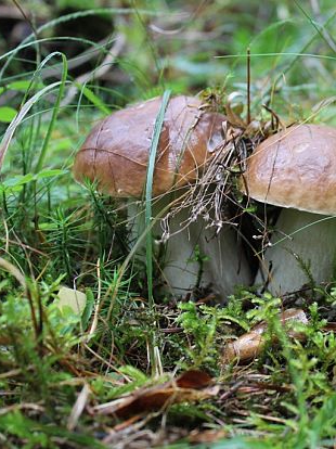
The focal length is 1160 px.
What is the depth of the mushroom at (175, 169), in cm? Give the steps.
Edge pixels: (175, 96), (175, 297)
True span ≈ 9.2 cm
Span in the image = 297 - 96 = 201 px
Depth = focal length * true span / span in the image = 1160 * 9.2 / 201 = 53.1 cm
